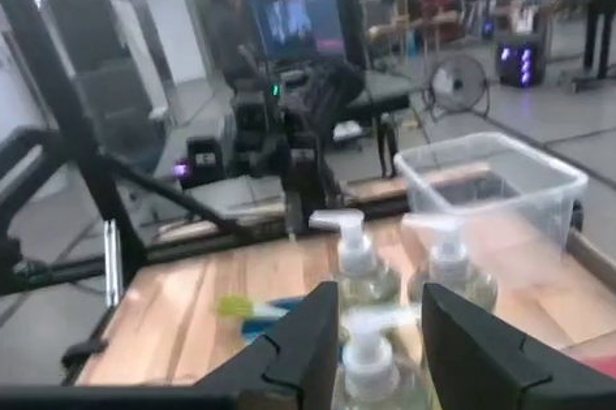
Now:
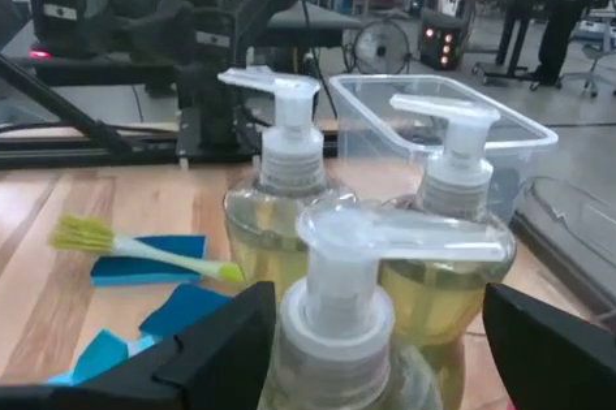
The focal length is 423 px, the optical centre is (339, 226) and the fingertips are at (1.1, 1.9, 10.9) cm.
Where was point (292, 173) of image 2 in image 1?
[357, 265]
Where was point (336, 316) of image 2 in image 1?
[366, 355]
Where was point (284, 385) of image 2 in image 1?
[350, 390]
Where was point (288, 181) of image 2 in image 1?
[356, 270]
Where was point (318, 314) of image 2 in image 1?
[359, 354]
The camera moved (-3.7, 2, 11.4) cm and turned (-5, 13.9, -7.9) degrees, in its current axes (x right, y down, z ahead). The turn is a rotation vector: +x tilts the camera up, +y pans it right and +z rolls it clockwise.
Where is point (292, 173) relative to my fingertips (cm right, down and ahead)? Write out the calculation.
In image 1: (357, 265)
Lens distortion: small
Without the rotation = (357, 265) rotated by (5, -13.9, 7.9) degrees = (251, 223)
Parallax in y = 223 − 173 = 50 px
Pixels from centre = 223 − 226 = -3 px
Depth = (focal length × move down − pixels from centre × move ahead) ÷ parallax = (423 × 2 − (-3) × 11.4) ÷ 50 = (846 − (-34.2)) ÷ 50 = 880.2 ÷ 50 = 17.6 cm
Right of the camera = (x − centre x) × depth ÷ focal length = (292 − 339) × 17.6 ÷ 423 = -2.0 cm
Down from the camera = (y − centre y) × depth ÷ focal length = (173 − 226) × 17.6 ÷ 423 = -2.2 cm
From the fingertips = (right, down, depth) − fingertips = (-2.0, -2.2, 17.6) − (1.1, 1.9, 10.9) = (-3.1, -4.1, 6.7) cm
Would the fingertips close on that exact spot? no
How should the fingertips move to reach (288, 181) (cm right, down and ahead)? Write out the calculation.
In image 1: (356, 270)
Lens distortion: small
Without the rotation = (356, 270) rotated by (5, -13.9, 7.9) degrees = (249, 228)
Parallax in y = 228 − 181 = 47 px
Pixels from centre = 228 − 226 = 2 px
Depth = (focal length × move down − pixels from centre × move ahead) ÷ parallax = (423 × 2 − 2 × 11.4) ÷ 47 = (846 − 22.8) ÷ 47 = 823.2 ÷ 47 = 17.5 cm
Right of the camera = (x − centre x) × depth ÷ focal length = (288 − 339) × 17.5 ÷ 423 = -2.1 cm
Down from the camera = (y − centre y) × depth ÷ focal length = (181 − 226) × 17.5 ÷ 423 = -1.9 cm
From the fingertips = (right, down, depth) − fingertips = (-2.1, -1.9, 17.5) − (1.1, 1.9, 10.9) = (-3.2, -3.8, 6.6) cm
Would the fingertips close on that exact spot? no
